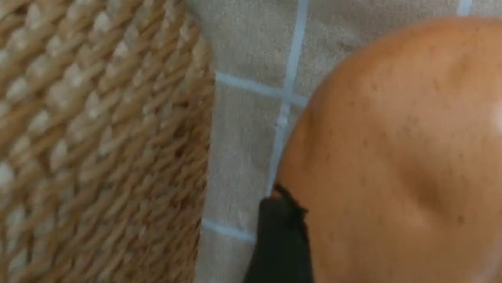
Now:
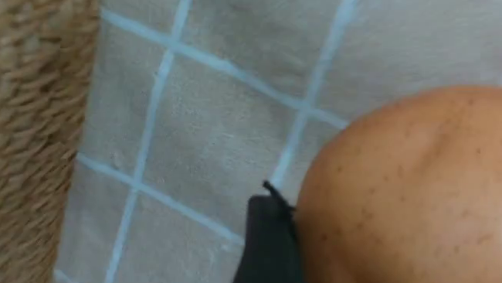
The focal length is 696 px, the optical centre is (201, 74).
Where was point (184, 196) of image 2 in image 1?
hidden
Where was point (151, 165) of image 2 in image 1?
hidden
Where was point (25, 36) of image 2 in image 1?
[162, 103]
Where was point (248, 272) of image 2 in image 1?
on the gripper
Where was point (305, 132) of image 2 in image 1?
hidden
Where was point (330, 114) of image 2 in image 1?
hidden
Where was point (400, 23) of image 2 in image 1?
out of view
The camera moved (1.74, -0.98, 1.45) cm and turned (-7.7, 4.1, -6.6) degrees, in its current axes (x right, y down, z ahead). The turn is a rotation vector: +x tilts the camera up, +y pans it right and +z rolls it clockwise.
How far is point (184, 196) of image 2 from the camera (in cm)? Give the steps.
Match in image 1: hidden, so can't triangulate
Estimated depth ~ 18.8 cm
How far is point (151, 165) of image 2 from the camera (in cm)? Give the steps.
Match in image 1: hidden, so can't triangulate
Estimated depth ~ 18.8 cm
